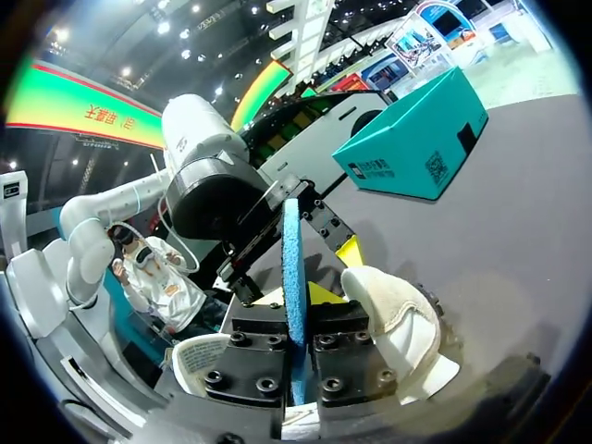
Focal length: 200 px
Question: distance camera the point at (177, 166)
Answer in mm. Just the number.
Answer: 196

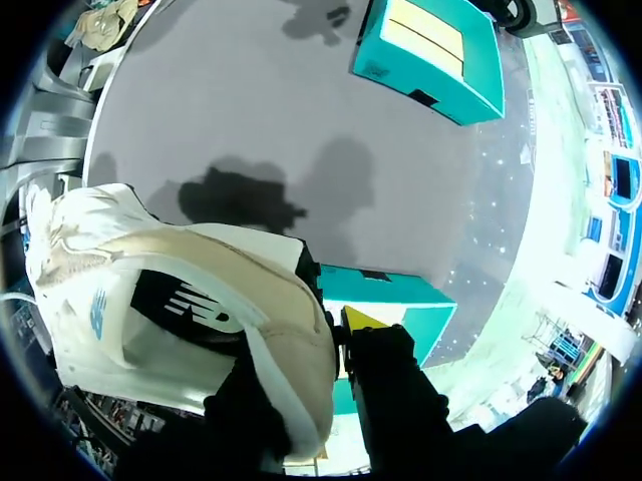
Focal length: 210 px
Question: distance camera the point at (397, 228)
Answer in mm. Just the number.
Answer: 433

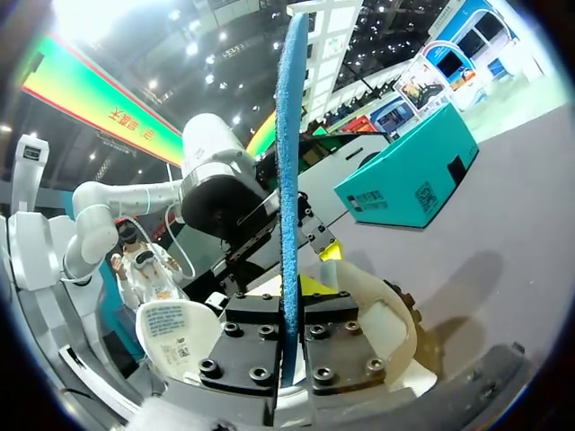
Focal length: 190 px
Question: distance camera the point at (371, 208)
Answer in mm. Just the number.
Answer: 435

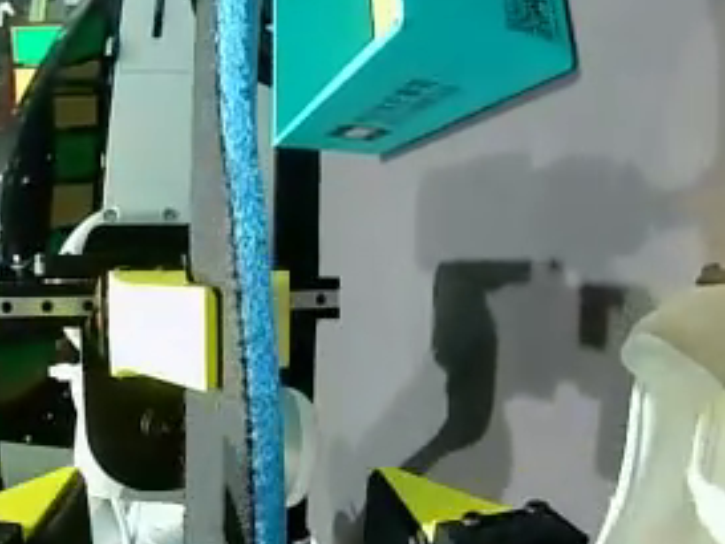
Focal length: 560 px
Question: distance camera the point at (511, 293)
Answer in mm. Just the number.
Answer: 448

